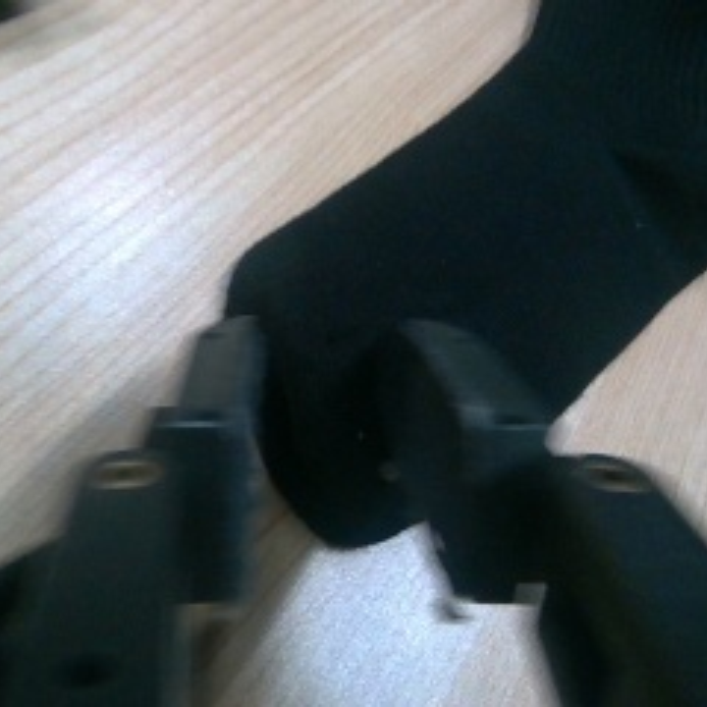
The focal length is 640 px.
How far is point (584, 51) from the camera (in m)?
0.207
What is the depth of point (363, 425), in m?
0.105
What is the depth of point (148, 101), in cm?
15.2
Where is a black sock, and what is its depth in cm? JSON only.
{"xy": [537, 222], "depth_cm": 16.7}
